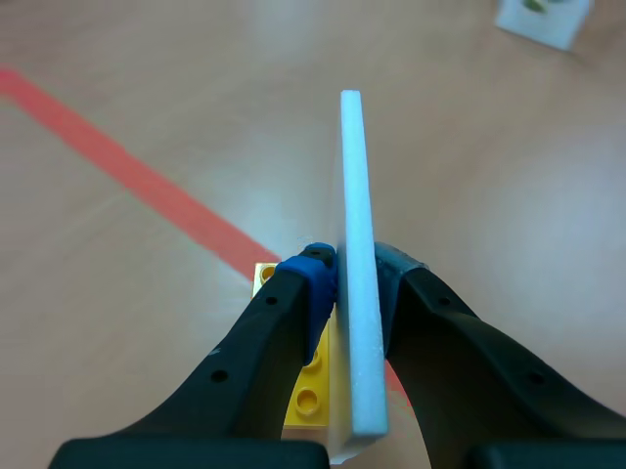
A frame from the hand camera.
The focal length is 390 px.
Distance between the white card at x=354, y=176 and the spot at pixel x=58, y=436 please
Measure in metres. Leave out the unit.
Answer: 0.165
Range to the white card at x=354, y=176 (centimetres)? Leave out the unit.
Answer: 11.0
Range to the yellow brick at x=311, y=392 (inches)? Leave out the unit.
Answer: 6.6
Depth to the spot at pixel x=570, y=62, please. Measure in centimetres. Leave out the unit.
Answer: 30.8
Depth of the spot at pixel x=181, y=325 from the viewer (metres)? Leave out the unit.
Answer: 0.187
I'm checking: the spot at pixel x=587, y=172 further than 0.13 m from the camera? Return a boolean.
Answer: True
